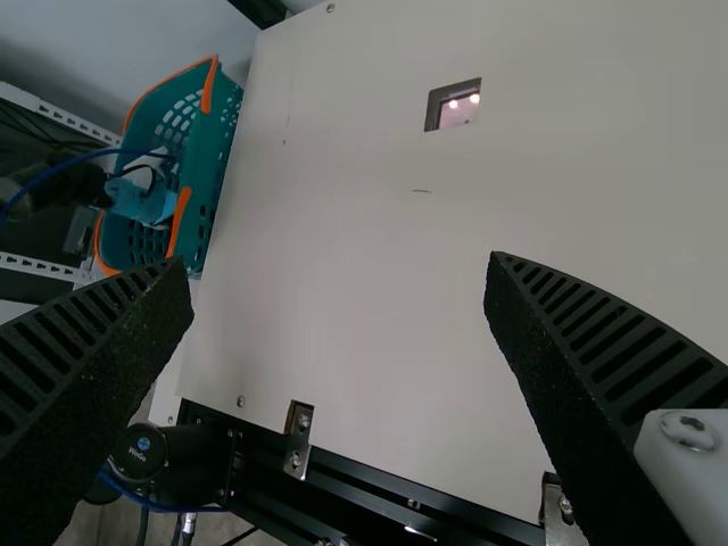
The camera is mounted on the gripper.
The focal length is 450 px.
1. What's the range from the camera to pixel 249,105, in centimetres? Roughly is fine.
72
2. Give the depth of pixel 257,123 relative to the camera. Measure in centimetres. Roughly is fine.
69
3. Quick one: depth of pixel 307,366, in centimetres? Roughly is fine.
52
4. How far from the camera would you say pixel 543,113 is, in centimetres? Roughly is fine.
41
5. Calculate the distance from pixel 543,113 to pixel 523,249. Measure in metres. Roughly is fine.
0.13
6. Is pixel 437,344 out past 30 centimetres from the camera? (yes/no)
Yes.
